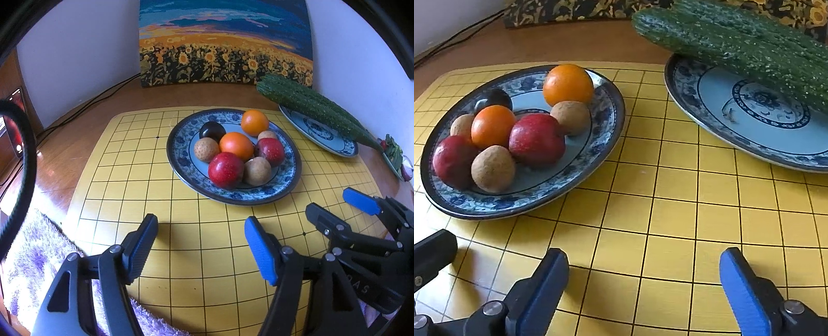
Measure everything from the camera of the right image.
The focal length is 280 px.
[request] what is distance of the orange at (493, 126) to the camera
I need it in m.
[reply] approx. 0.149 metres
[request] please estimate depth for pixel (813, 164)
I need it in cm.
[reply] approx. 13.8 centimetres
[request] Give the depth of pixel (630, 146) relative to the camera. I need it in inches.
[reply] approx. 6.8 inches
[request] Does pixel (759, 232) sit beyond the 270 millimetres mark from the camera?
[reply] nope
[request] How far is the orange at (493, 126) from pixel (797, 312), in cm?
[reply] approx. 16.8 centimetres
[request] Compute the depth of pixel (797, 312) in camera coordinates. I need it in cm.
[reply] approx. 6.0 centimetres
